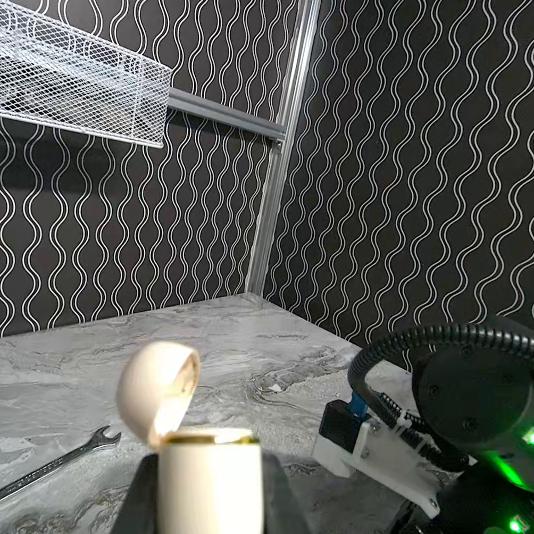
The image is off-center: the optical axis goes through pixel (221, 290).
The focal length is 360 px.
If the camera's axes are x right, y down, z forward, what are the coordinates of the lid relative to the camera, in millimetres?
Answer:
(-13, 25, 84)
